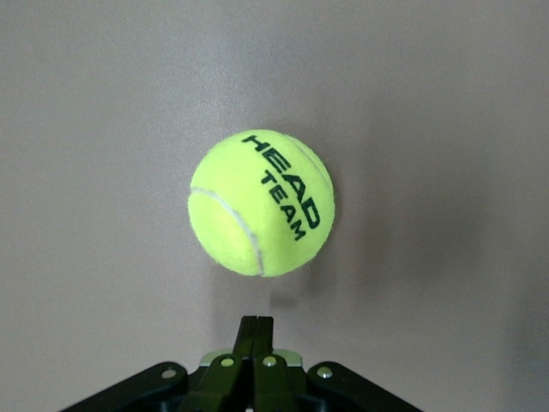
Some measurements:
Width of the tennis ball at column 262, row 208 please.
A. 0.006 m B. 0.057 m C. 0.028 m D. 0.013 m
B

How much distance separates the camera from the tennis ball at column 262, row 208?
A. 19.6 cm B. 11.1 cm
B

